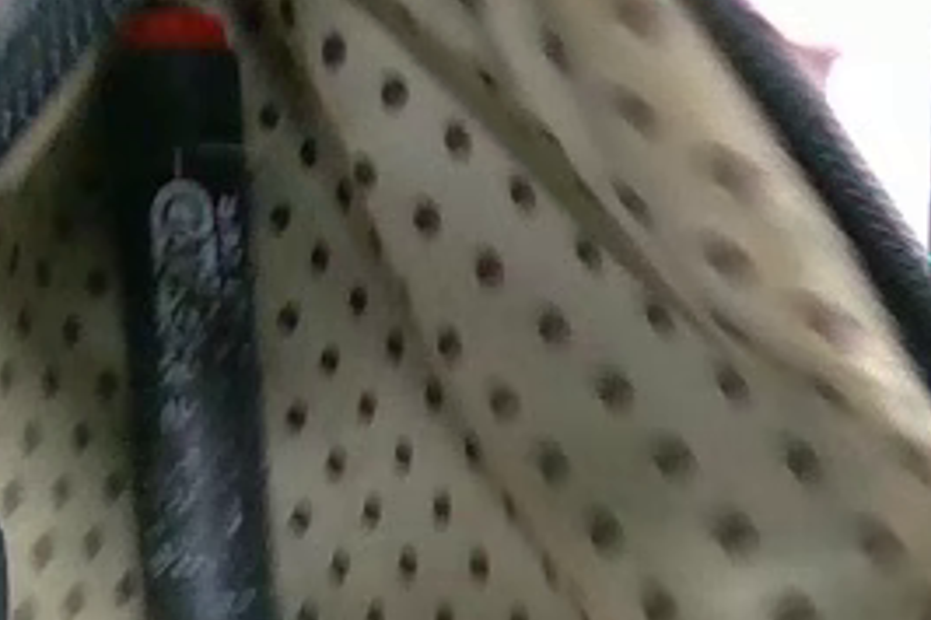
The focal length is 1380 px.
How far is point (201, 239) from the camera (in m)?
0.17
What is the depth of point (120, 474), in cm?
18.0
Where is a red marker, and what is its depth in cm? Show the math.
Location: (197, 471)
Edges: (133, 479), (262, 471)
Size in pixels = sqrt((262 - 133)^2 + (479 - 471)^2) = 129 px
Real size: about 1.6 cm
Distance from the camera = focal length * real size / size in pixels = 1380 * 1.6 / 129 = 17.1 cm
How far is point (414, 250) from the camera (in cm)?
15.1
